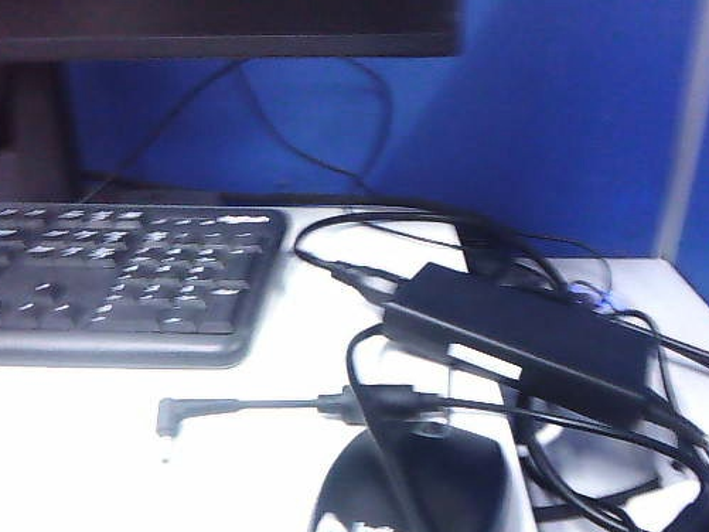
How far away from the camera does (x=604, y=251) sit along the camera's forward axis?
0.621 m

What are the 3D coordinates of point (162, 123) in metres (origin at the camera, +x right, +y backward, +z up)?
(-0.167, -0.571, 0.123)

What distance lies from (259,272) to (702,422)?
304 mm

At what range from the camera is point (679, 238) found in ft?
1.944

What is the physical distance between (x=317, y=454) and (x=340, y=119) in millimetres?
359

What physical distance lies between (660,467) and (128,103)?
49.0cm

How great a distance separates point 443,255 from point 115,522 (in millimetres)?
301

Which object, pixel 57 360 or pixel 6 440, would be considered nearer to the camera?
pixel 6 440

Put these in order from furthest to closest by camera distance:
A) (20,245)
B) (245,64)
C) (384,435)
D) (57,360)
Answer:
(245,64)
(20,245)
(57,360)
(384,435)

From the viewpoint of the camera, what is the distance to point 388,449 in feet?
0.697

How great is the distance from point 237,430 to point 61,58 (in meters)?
0.256

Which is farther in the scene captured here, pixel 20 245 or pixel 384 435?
pixel 20 245

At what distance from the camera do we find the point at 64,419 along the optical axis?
303 mm

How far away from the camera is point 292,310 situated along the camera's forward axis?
1.294ft

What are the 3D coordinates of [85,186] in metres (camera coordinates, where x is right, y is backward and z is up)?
(-0.211, -0.516, 0.062)

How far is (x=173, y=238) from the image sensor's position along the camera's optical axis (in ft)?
1.392

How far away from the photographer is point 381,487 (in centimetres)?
20.8

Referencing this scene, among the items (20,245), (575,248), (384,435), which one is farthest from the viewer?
(575,248)

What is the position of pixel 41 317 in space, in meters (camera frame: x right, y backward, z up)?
(-0.167, -0.350, -0.028)

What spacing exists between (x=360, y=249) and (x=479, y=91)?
188mm

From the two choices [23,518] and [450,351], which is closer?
[23,518]

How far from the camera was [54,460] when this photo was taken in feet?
0.914

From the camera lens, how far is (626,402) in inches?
11.84
